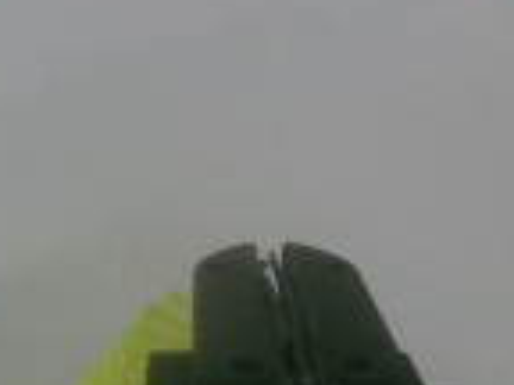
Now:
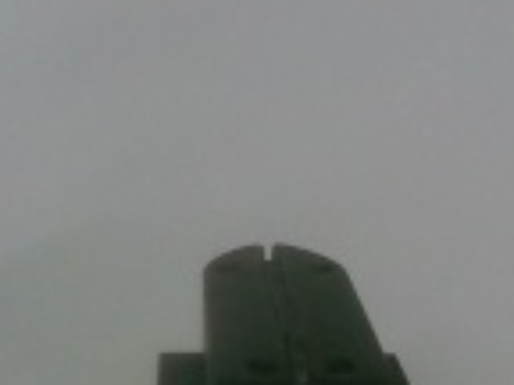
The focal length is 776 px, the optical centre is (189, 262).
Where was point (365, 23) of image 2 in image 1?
[205, 41]
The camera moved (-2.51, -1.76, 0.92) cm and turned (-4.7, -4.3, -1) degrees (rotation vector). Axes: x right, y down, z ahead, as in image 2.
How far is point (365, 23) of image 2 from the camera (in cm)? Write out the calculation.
Match in image 1: (205, 41)
Lens distortion: small
Corrected for the turn = (205, 41) rotated by (4.7, 4.3, 1) degrees = (269, -30)
Shift in x = 269 - 365 = -96 px
Pixels from centre = 269 - 189 = 80 px
Depth = (focal length × move right - pixels from centre × move ahead) / shift = (776 × (-2.51) - 80 × 0.92) / (-96) = (-1947.76 - 73.6) / (-96) = -2021.36 / (-96) = 21.1 cm
